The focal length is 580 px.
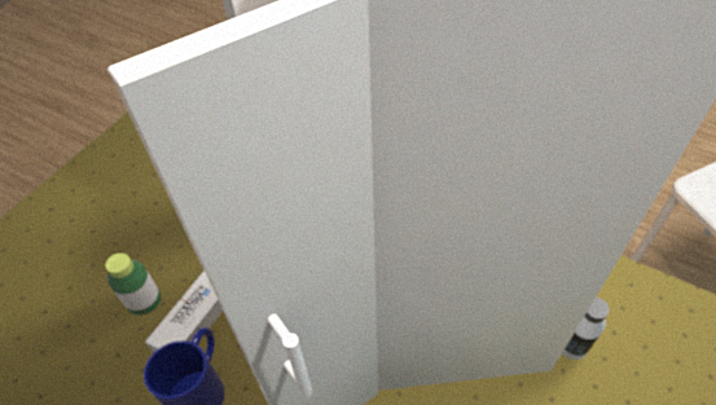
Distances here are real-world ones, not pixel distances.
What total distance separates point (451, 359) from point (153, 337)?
39.7cm

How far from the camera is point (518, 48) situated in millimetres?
344

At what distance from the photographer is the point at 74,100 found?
100.05 inches

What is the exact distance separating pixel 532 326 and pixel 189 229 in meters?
0.45

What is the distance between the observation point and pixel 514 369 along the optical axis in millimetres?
747

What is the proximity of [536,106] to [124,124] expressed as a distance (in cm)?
89.7

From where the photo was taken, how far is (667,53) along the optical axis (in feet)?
1.16

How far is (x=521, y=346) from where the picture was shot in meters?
0.69

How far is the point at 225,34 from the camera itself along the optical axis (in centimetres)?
27.7

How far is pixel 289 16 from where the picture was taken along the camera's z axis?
0.29 meters

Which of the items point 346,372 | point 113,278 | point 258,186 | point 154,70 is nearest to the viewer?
point 154,70

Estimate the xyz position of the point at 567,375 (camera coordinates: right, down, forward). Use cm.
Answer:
(28.7, 23.7, 75.8)

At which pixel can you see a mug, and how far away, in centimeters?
[181,374], 77.2 centimeters

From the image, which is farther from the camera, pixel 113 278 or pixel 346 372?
pixel 113 278

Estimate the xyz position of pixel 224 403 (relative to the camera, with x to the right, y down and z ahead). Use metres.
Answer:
(-0.174, 0.263, 0.759)

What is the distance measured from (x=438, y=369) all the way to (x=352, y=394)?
114 millimetres

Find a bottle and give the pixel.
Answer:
(132, 285)

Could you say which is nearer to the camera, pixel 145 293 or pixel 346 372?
pixel 346 372

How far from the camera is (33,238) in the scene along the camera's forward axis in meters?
0.94
